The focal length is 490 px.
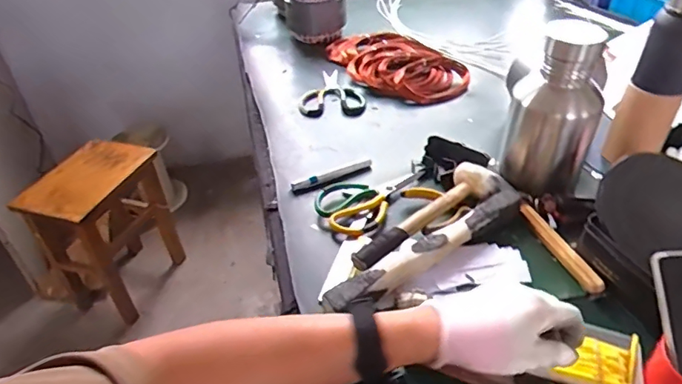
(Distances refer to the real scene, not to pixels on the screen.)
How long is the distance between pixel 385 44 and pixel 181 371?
93.3 centimetres

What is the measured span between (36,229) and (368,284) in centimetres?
122.8

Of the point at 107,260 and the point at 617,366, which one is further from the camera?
the point at 107,260

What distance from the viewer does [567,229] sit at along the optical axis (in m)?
0.682

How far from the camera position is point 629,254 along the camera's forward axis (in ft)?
2.018

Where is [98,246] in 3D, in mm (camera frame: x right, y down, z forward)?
(-747, 168, 1504)

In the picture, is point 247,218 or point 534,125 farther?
point 247,218

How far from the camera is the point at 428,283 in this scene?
2.007 ft

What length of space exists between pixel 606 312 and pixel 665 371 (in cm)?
12.7

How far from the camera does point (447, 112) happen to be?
968mm

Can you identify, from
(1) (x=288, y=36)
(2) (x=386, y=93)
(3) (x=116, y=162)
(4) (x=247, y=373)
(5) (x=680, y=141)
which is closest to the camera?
(4) (x=247, y=373)

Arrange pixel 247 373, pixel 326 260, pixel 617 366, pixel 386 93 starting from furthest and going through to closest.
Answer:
pixel 386 93, pixel 326 260, pixel 617 366, pixel 247 373

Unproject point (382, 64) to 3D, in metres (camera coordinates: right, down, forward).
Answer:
(0.091, -0.278, 1.058)

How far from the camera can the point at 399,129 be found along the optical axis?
0.904 meters

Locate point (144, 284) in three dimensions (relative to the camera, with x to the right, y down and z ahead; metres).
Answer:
(-0.692, 0.325, 1.714)

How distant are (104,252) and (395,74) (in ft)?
3.512

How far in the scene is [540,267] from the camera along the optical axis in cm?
63.7

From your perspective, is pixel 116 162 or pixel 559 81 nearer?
pixel 559 81

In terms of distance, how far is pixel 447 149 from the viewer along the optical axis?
31.42 inches

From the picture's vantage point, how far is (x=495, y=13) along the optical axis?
170.5 centimetres

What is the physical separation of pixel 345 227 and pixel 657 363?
0.390 metres

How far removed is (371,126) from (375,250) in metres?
0.353

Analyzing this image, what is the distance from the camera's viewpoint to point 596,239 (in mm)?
621
